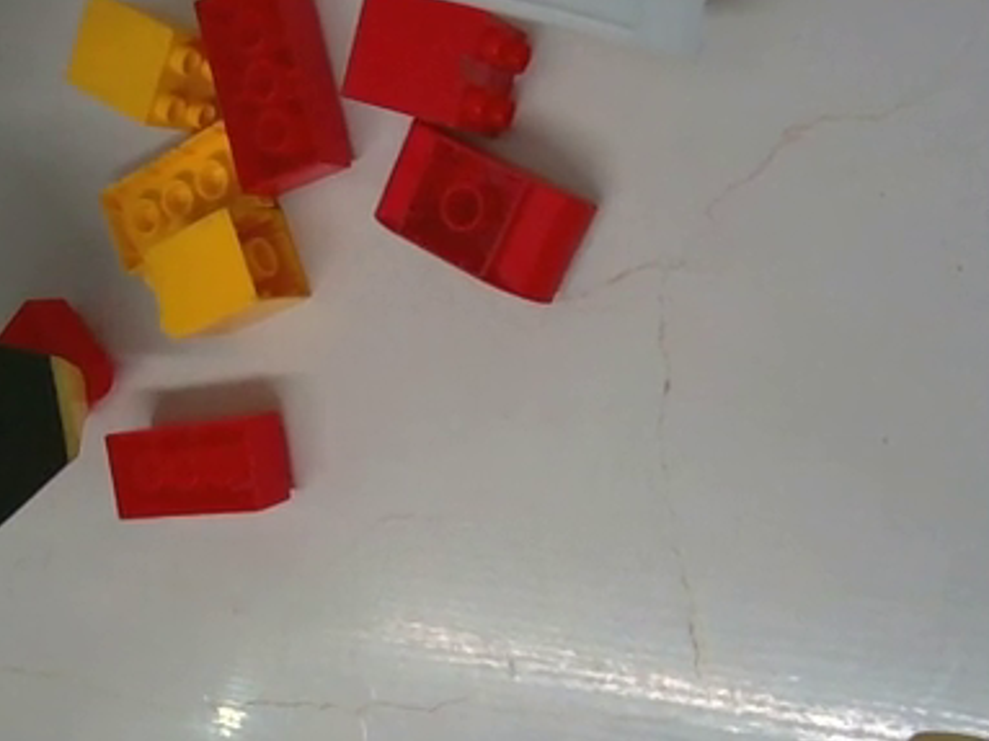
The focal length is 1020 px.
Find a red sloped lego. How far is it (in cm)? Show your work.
Pixel: (262, 29)
Edge pixels: (219, 94), (328, 64)
Size in pixels = sqrt((328 - 219)^2 + (94 - 64)^2) = 113 px
Actual size ≈ 3.6 cm
Depth = focal length * actual size / size in pixels = 1020 * 3.6 / 113 = 32.5 cm
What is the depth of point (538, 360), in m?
0.31
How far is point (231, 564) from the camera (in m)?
0.38
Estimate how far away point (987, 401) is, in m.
0.26
